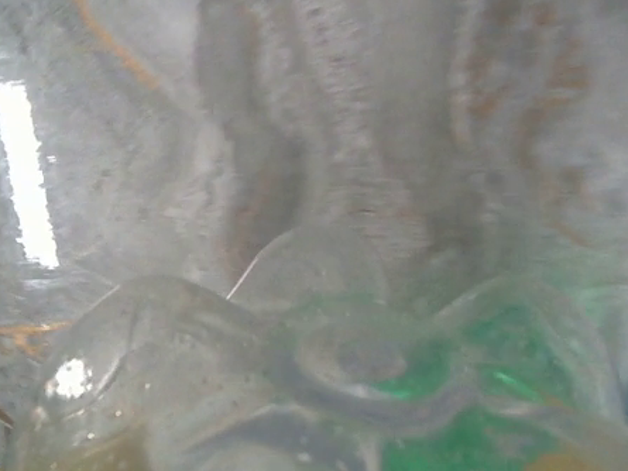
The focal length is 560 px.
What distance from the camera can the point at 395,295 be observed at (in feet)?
0.57

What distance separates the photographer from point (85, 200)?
0.503ft

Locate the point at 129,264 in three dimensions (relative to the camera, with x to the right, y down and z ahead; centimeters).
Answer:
(-5.3, 0.8, 15.9)

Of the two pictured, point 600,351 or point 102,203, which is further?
point 600,351

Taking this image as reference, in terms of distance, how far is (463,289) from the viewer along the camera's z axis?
17.5cm

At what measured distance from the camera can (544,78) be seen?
161 millimetres

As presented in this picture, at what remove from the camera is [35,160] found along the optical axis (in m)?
0.15

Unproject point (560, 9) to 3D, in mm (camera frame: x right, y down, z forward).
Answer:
(70, -64, 156)

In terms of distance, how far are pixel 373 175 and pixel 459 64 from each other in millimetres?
39

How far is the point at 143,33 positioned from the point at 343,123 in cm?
5.8

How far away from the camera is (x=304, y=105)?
154 mm

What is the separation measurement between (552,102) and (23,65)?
0.481 ft

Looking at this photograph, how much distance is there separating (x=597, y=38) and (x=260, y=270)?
0.12 metres

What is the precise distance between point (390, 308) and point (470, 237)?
3.3 cm

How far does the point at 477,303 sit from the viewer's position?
175mm

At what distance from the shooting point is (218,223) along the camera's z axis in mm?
160

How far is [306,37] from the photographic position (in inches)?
5.90

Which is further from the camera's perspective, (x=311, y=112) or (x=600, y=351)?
(x=600, y=351)

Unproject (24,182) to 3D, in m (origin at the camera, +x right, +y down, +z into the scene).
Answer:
(-0.078, -0.014, 0.150)

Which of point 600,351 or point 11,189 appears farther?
point 600,351

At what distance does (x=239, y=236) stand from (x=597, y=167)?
0.368 feet
